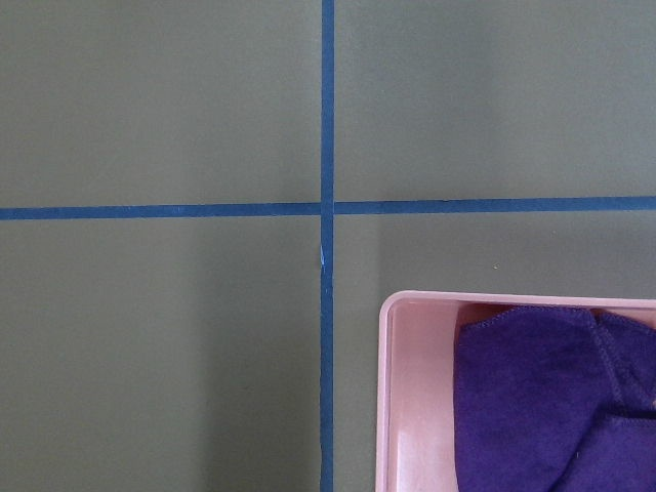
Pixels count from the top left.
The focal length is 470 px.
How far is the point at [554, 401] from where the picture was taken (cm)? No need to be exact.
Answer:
approx. 33 cm
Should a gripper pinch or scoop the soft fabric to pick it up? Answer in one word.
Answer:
Pinch
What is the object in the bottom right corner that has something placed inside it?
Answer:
It is a plastic bin with a rounded corner, holding some folded fabric.
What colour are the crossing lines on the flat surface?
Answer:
Blue
